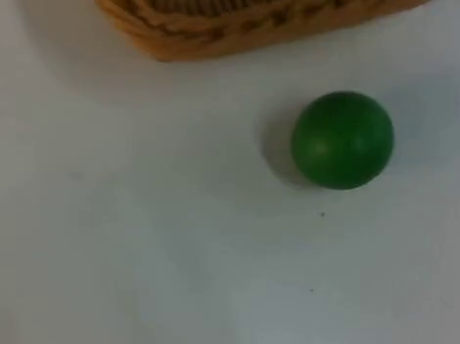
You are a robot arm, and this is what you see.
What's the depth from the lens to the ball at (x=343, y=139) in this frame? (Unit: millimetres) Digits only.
247
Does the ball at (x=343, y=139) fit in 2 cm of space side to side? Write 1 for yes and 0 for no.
0
